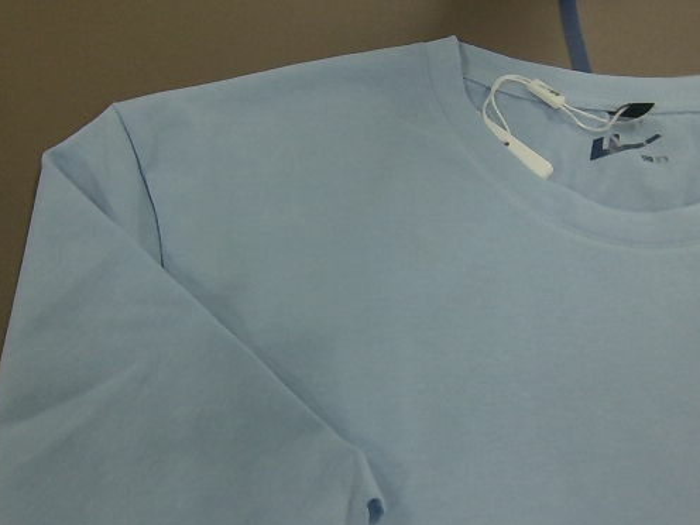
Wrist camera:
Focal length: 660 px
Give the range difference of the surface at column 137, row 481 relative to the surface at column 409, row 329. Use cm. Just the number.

-3.6

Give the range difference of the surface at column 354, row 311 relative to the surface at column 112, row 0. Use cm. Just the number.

-4.7

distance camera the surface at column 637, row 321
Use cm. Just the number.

28.0

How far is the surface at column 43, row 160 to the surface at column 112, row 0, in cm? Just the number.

9.2

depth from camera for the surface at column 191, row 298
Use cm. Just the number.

25.7

